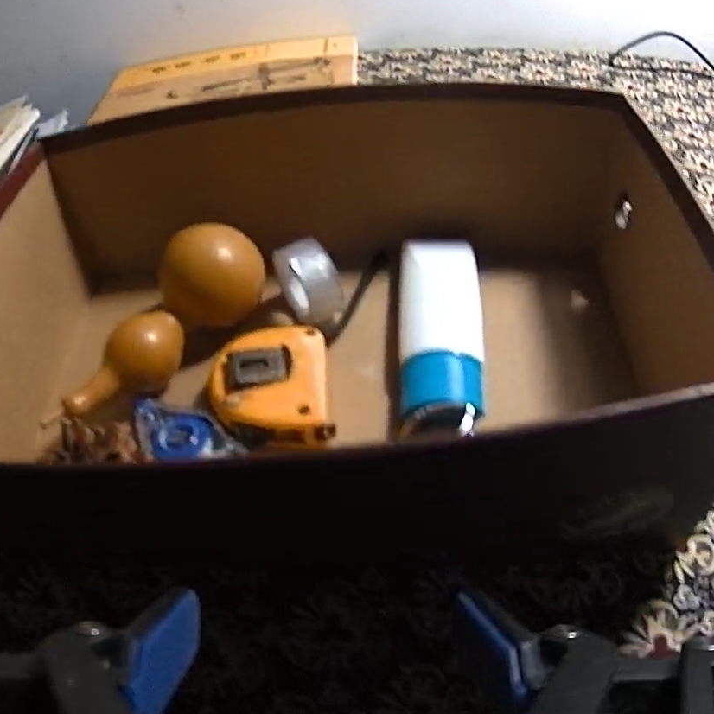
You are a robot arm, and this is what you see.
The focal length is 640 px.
1. For a two-finger grasp, how wide is the orange wooden ball located at (214,266)? (Unit: centimeters) A rough figure will do.
6
2. closest to cam between the orange wooden ball located at (214,266) and the flower-patterned cloth located at (320,668)?
flower-patterned cloth
